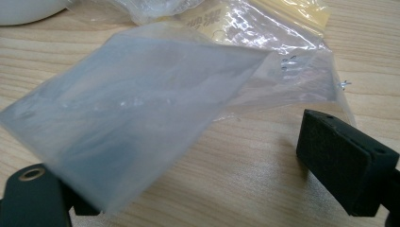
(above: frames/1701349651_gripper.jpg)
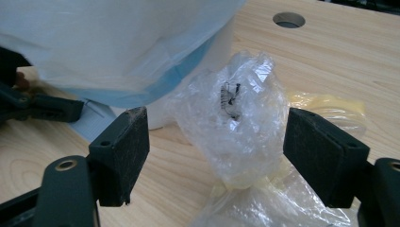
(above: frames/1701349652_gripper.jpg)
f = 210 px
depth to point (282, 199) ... 16.7 centimeters
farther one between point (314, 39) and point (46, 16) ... point (314, 39)
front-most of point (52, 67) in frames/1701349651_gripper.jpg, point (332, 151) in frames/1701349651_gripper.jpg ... point (332, 151) in frames/1701349651_gripper.jpg
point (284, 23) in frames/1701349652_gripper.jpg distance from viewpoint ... 32.5 centimeters
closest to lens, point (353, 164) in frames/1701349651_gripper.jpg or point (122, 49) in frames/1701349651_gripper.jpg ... point (353, 164) in frames/1701349651_gripper.jpg
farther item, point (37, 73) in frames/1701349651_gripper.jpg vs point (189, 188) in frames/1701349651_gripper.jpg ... point (37, 73) in frames/1701349651_gripper.jpg
